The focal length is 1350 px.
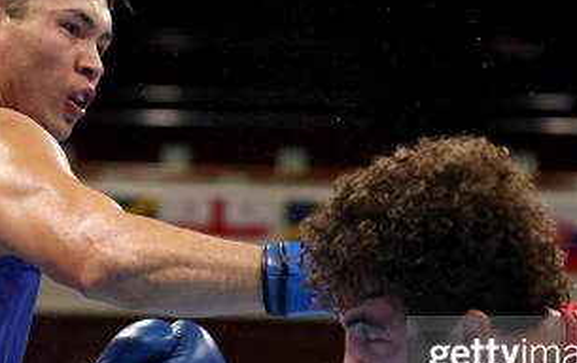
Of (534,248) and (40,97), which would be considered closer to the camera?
(534,248)

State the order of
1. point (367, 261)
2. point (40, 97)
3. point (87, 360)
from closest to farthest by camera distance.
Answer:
point (367, 261) → point (40, 97) → point (87, 360)

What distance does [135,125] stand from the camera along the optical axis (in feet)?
22.7

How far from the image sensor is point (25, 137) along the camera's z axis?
196 centimetres

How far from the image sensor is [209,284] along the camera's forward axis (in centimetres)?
184

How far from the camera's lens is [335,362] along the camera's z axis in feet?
16.5

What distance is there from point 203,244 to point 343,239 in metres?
0.20

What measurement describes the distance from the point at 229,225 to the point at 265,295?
3817 millimetres

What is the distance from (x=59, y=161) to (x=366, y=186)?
45cm

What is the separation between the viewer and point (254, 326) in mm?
5459

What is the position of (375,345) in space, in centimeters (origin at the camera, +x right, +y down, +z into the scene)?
(12, 22, 181)

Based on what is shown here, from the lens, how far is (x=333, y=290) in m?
1.83

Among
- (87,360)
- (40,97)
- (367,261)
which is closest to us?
(367,261)

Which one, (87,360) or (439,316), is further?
(87,360)

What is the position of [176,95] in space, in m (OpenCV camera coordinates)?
(-0.59, -0.45, 7.17)

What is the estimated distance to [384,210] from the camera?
182 cm

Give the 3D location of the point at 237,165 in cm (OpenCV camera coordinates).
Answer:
(-23, -7, 614)

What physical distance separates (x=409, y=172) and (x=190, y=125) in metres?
5.10

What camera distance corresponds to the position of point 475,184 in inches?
71.8

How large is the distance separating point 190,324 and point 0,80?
1.82ft

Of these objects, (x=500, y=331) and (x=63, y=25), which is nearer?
(x=500, y=331)

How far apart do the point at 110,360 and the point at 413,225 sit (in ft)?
2.72

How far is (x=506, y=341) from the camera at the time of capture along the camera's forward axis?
1834 mm
